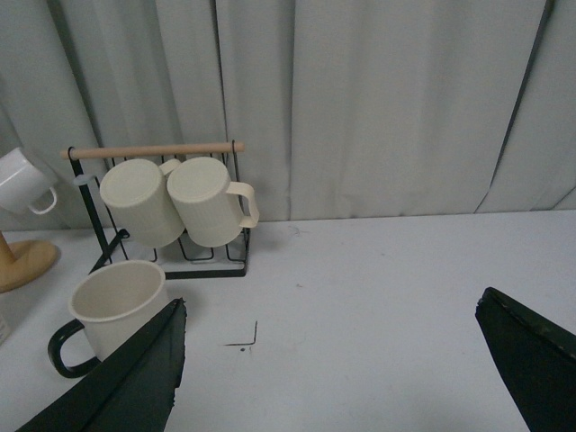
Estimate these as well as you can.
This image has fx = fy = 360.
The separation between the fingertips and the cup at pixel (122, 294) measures 38.3 cm.
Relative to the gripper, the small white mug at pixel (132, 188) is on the left.
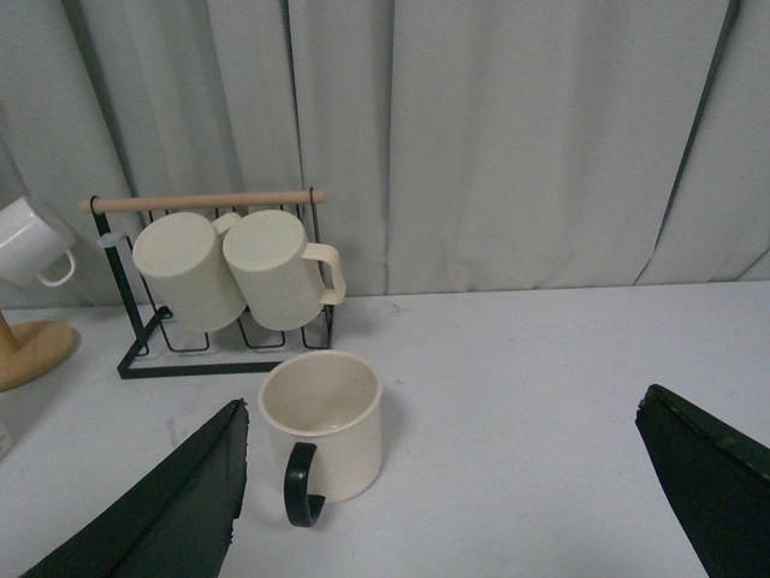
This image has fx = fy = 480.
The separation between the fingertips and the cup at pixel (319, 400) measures 35.1 cm.
